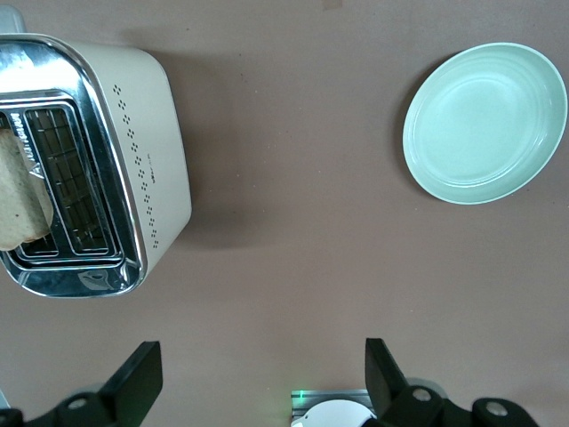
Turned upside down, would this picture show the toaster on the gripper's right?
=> Yes.
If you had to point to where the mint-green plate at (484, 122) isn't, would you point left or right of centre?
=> Left.
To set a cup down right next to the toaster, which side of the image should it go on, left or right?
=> Left.
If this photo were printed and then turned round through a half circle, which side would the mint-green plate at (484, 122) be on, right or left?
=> Left.
